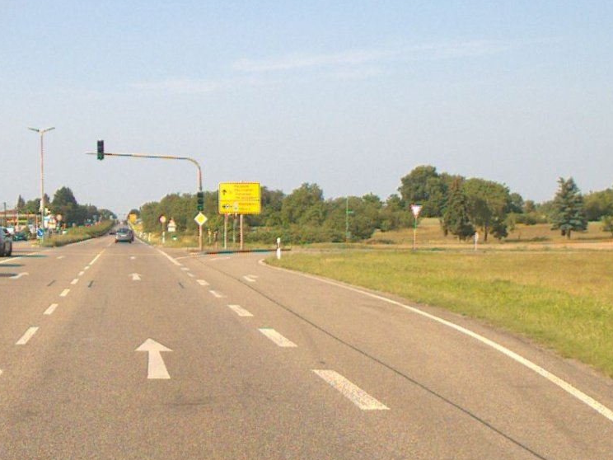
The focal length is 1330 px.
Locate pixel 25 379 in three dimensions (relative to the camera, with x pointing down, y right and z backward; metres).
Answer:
(1.39, -2.71, -12.71)

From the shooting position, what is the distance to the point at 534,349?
17.1 m

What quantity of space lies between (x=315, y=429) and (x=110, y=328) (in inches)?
386

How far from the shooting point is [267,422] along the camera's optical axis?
1029 cm

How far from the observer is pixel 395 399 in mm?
11853

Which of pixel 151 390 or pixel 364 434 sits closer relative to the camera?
pixel 364 434

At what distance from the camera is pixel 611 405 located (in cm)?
1188

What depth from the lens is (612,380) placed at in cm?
1408

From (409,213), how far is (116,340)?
6399cm

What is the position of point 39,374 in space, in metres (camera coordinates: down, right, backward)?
(1.38, -2.66, -13.11)

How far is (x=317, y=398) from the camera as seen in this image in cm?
1183

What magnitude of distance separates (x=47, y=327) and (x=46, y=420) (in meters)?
9.22

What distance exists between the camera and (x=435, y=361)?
15.1m

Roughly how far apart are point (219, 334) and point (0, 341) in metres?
3.30

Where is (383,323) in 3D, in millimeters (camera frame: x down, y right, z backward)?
(1408, 1190, -21274)

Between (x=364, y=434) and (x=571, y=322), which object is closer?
(x=364, y=434)

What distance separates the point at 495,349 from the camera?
17.2 meters

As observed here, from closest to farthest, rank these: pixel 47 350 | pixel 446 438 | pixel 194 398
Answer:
pixel 446 438
pixel 194 398
pixel 47 350

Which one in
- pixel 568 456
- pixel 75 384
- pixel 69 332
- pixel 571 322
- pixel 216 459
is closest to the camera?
pixel 216 459

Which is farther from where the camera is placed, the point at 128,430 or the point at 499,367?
the point at 499,367

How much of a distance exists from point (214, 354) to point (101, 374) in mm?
2471

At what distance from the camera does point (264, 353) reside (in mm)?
15995

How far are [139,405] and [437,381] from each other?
3.44 metres
